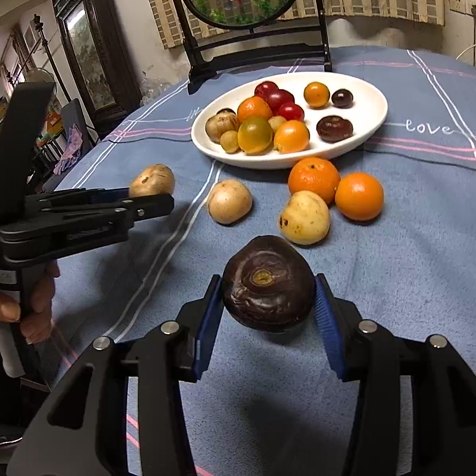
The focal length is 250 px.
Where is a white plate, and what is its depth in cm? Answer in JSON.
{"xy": [367, 114], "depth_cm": 27.3}
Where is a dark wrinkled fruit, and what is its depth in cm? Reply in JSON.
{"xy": [267, 279], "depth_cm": 10.5}
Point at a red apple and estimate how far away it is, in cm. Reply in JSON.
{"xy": [289, 111], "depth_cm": 27.6}
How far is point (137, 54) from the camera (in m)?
1.188
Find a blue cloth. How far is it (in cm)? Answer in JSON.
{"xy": [451, 265], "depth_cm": 14.1}
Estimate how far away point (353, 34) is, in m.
0.836
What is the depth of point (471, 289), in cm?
12.4
